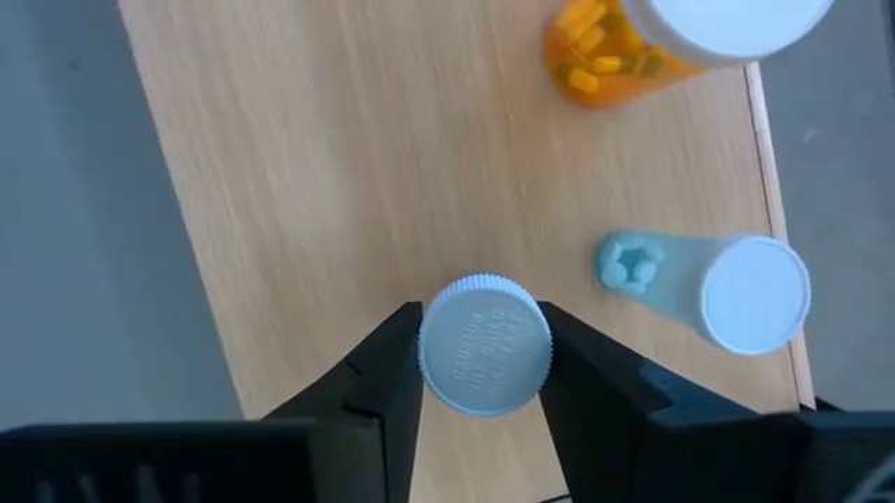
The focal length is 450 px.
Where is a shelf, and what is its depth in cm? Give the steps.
Position in the image: (350, 182)
Endpoints: (181, 208), (778, 201)
Apparent span = sqrt((778 - 181)**2 + (208 - 201)**2) = 597 px
True span ~ 20.6 cm
Depth = focal length * true span / apparent span = 450 * 20.6 / 597 = 15.5 cm
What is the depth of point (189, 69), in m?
0.142
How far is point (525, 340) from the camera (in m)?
0.089
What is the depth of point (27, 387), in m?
0.188
